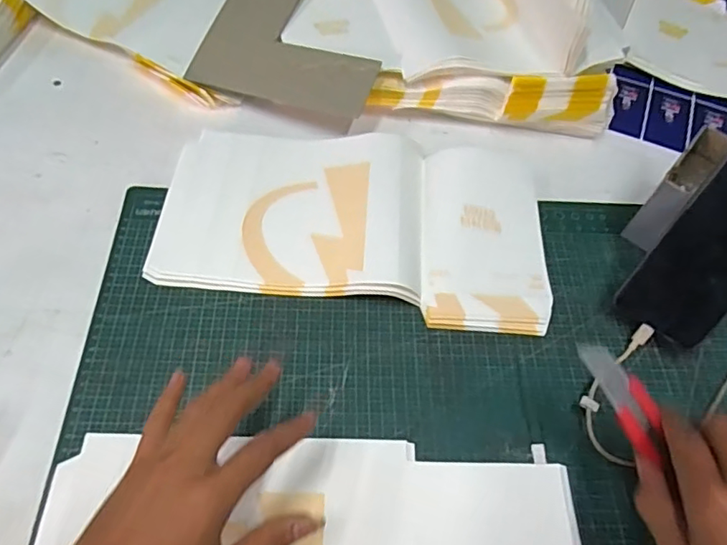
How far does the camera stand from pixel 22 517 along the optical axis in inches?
15.02

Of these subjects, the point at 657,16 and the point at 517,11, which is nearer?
the point at 517,11

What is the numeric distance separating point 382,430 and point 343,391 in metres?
0.044

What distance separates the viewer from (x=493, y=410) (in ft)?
1.436

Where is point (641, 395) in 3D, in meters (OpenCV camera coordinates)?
(0.185, 0.082, 0.368)

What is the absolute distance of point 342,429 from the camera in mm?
419

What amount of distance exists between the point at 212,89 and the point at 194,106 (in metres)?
0.027

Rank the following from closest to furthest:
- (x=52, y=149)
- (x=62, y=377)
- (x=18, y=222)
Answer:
(x=62, y=377) < (x=18, y=222) < (x=52, y=149)

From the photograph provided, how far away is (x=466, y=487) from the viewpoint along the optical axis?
0.401 m

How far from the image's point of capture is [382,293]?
18.66 inches

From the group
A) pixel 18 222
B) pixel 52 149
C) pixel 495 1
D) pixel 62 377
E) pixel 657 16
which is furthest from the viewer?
pixel 657 16

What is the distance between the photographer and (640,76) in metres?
0.686

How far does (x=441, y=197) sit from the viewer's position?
0.533 m

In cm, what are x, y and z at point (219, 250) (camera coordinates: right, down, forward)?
(-12.9, -1.9, 48.9)

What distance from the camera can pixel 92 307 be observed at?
459 millimetres

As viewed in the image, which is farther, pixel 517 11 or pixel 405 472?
pixel 517 11

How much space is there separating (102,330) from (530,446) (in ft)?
1.159

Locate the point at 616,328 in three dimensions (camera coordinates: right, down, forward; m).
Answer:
(0.219, 0.048, 0.480)

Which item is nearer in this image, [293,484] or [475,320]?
[293,484]

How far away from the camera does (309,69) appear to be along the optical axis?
0.577 m

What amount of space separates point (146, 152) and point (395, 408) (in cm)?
35.3

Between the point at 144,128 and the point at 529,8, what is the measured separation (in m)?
0.469

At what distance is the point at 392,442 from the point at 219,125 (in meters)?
0.373
